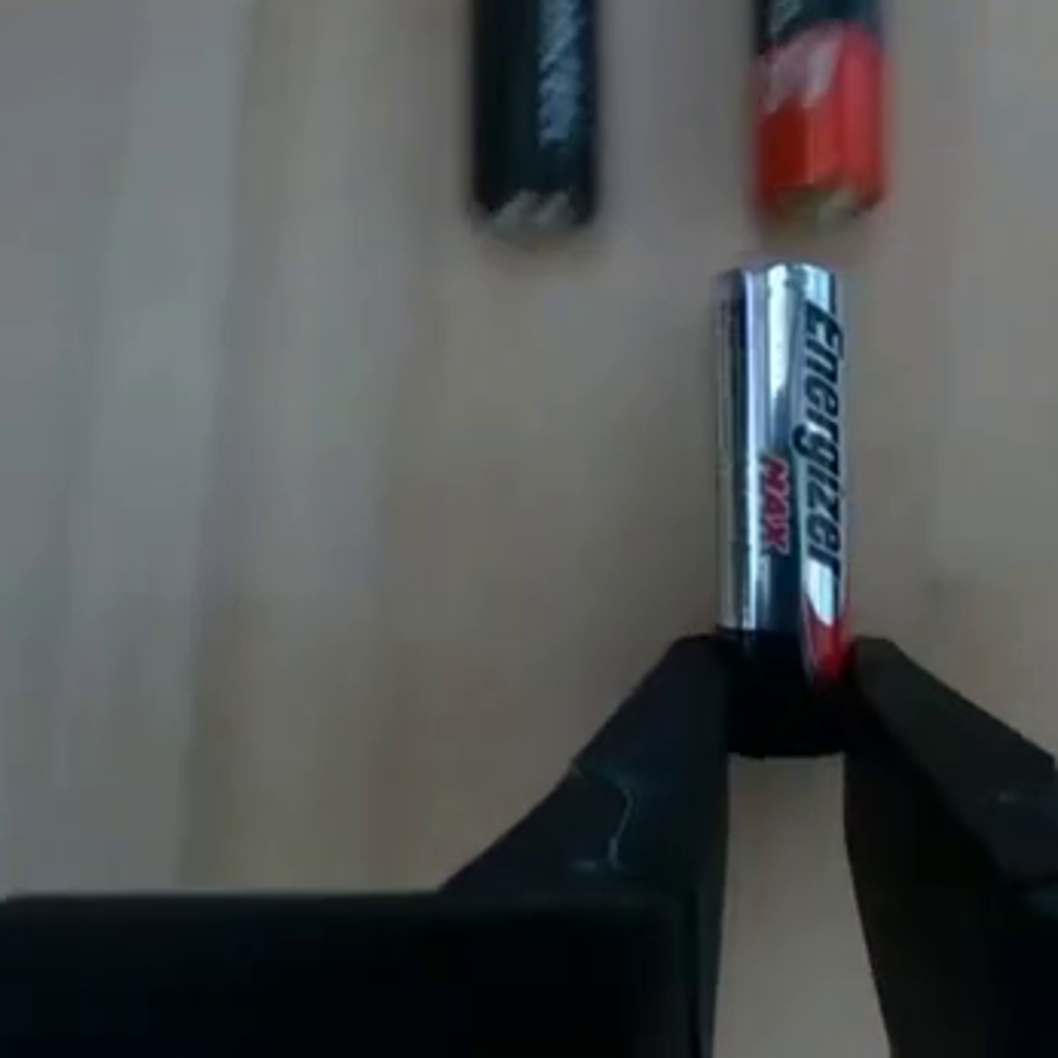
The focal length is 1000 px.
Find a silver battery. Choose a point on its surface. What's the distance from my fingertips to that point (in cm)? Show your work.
Where the fingertips would meet: at (770, 683), depth ≈ 10.9 cm
Silver battery: at (787, 487), depth ≈ 9.0 cm
Ahead = object depth - fingertip depth = 9.0 - 10.9 = -1.9 cm
Right of the fingertips ≈ 0.0 cm
Down from the fingertips ≈ -2.1 cm
Total distance = √(ahead² + right² + down²) = √((-1.9)² + 0.0² + (-2.1)²) = 2.8 cm
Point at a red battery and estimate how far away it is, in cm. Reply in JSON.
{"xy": [817, 90], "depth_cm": 9.1}
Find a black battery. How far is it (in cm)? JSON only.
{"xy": [536, 90], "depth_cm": 8.9}
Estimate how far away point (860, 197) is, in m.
0.10
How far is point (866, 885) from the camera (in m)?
0.09
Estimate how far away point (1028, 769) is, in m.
0.07
